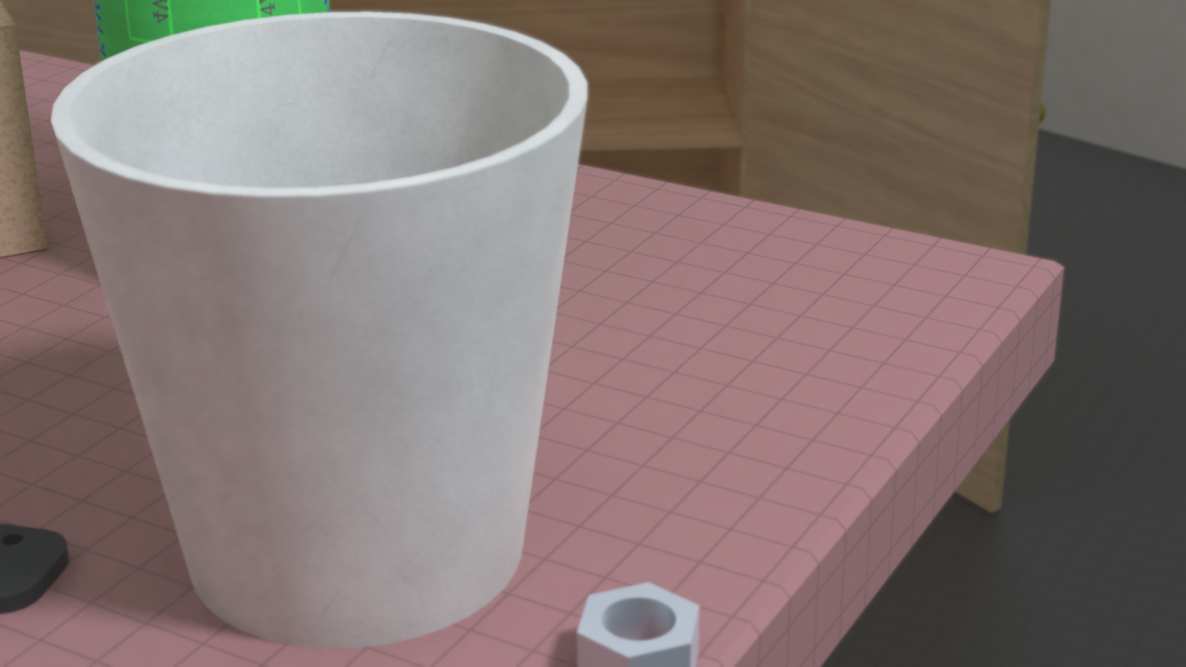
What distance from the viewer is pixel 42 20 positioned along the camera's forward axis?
6.716 feet

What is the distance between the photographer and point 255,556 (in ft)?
1.107

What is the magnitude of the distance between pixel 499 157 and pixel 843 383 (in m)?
0.148

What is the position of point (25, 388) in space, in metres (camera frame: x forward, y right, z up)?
(0.433, -0.124, -0.012)

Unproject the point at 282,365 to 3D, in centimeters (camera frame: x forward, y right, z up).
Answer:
(31.1, -4.9, -0.5)

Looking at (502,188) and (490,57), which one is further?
(490,57)

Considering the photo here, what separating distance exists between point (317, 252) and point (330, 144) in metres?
0.082

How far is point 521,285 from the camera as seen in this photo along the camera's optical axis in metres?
0.323

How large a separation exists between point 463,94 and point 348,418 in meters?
0.078

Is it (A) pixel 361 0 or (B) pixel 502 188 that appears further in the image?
(A) pixel 361 0

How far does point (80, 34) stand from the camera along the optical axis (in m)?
2.038

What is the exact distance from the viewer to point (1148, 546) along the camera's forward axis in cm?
196.9

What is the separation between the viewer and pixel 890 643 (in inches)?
71.95

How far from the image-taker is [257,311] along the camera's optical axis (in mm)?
306

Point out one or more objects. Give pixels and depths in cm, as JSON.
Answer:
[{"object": "nut", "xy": [638, 629], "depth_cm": 34.5}]

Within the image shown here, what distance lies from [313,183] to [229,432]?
0.237 ft

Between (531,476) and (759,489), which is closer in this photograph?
(531,476)

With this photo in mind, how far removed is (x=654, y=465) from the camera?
40.1cm
